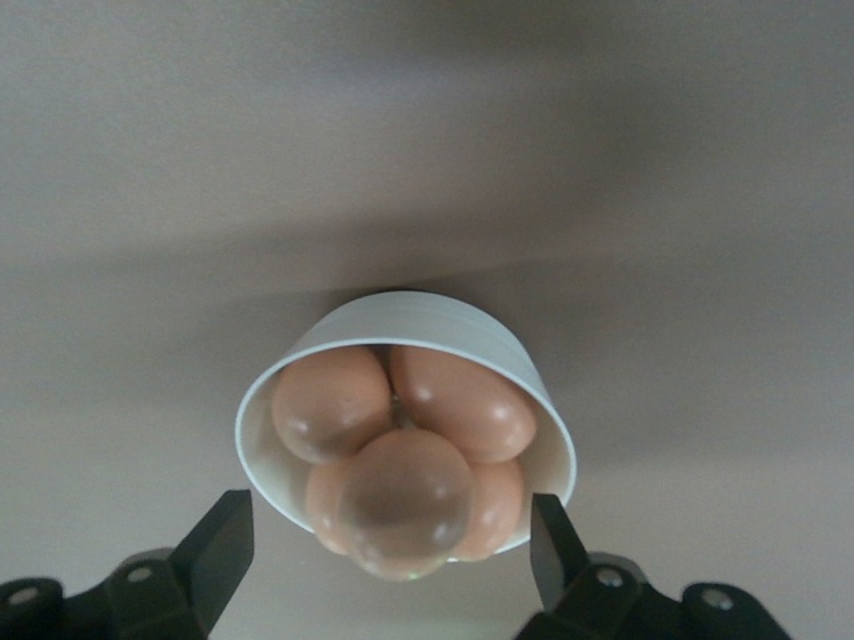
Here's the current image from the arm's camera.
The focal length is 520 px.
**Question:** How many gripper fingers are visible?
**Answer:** Two gripper fingers are visible.

**Question:** In the wrist cam view, is the top egg @ (404, 496) up or down from where the gripper points, and by how much? (Unit: centimeters) Use a full sentence.
**Answer:** In the eye-in-hand camera, the up/down gap between the gripper's aim and the top egg @ (404, 496) is 1 cm up.

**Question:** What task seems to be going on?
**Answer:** The gripper seems to be reaching for a bowl of eggs, perhaps to pick one up.

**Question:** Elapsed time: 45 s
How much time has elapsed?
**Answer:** 45 seconds have elapsed.

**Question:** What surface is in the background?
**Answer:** It is a plain, smooth greyish-beige surface.

**Question:** Give me the depth of the top egg @ (404, 496). (Unit: centimeters) Use a full sentence.
**Answer:** The camera depth at the top egg @ (404, 496) is 15 cm.

